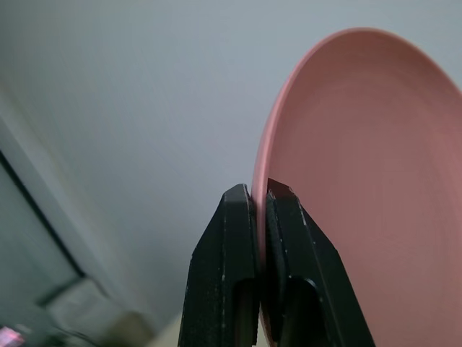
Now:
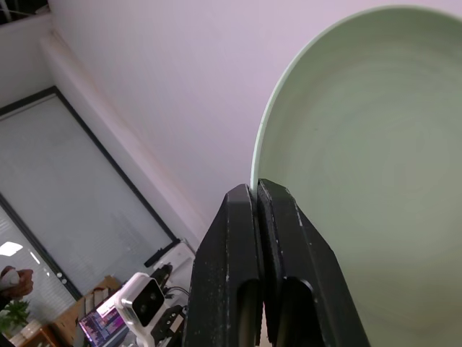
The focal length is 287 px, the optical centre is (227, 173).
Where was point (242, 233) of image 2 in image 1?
on the gripper
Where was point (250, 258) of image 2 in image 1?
on the gripper
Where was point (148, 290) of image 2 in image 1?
out of view
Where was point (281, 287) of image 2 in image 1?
on the gripper
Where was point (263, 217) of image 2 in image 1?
on the gripper
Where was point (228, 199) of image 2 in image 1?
on the gripper
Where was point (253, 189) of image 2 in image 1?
on the gripper
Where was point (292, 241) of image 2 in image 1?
on the gripper
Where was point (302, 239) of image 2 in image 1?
on the gripper
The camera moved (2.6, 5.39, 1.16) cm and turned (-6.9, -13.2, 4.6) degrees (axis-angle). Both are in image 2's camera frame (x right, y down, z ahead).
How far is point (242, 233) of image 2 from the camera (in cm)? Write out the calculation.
Match in image 1: it moves with the camera, so can't triangulate
Estimated depth ≈ 6.8 cm
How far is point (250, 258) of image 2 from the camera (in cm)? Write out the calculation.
Match in image 1: it moves with the camera, so can't triangulate
Estimated depth ≈ 6.3 cm
